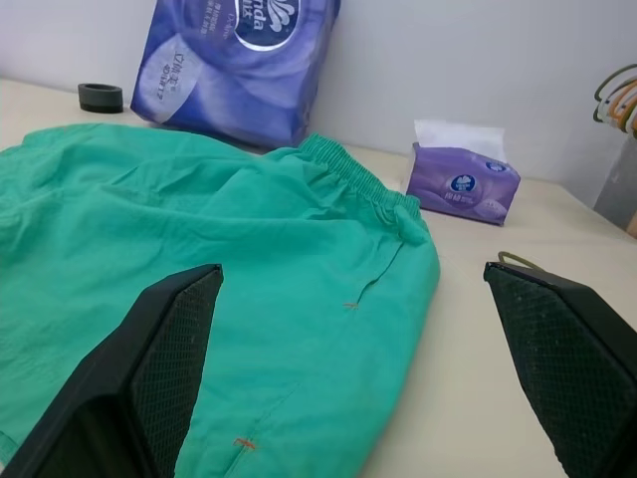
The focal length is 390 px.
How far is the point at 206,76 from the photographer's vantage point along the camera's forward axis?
529 millimetres

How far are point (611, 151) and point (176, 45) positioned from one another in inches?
28.47

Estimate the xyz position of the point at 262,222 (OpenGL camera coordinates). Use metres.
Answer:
(-0.039, 0.012, -0.291)

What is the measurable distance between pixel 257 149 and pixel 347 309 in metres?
0.371

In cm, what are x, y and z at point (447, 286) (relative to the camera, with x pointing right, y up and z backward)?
(10.6, -3.7, -31.2)

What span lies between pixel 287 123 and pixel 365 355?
1.292 feet

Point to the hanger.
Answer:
(517, 261)

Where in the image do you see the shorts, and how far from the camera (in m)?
(289, 309), 0.234 m

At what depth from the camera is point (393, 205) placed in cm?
37.3

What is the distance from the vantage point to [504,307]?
96 millimetres

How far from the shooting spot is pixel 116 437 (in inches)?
2.37

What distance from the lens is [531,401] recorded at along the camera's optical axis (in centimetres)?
8.4

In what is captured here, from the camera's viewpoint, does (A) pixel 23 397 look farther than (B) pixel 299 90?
No

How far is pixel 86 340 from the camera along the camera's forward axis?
0.611 feet

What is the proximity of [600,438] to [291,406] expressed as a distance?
120 millimetres

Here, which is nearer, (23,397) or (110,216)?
(23,397)

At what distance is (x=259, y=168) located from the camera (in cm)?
34.3

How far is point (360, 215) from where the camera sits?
36.8 cm
